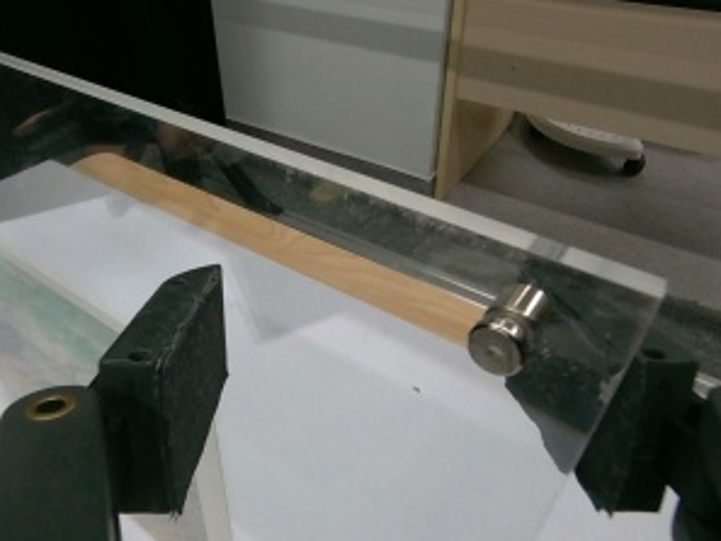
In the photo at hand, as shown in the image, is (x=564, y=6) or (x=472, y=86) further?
(x=472, y=86)

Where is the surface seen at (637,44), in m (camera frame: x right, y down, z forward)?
(0.554, -0.454, 1.090)

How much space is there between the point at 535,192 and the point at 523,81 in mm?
430

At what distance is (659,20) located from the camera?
104.7 centimetres

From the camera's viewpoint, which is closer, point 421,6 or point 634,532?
point 634,532

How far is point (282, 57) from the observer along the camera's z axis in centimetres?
154.0

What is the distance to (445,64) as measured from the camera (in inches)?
51.36

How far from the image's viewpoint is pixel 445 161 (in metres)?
1.479

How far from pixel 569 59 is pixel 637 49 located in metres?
0.131

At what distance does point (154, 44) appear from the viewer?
1.259 m

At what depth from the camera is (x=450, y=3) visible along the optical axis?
1209 millimetres

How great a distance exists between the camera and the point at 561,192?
1.602m

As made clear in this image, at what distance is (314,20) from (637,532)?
4.664 ft

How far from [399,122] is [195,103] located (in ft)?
1.865

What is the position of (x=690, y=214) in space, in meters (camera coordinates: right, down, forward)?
(0.911, -0.155, 1.514)

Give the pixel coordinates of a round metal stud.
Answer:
[503,331]

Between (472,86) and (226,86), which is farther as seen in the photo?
(226,86)

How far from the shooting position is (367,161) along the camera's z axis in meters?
1.609
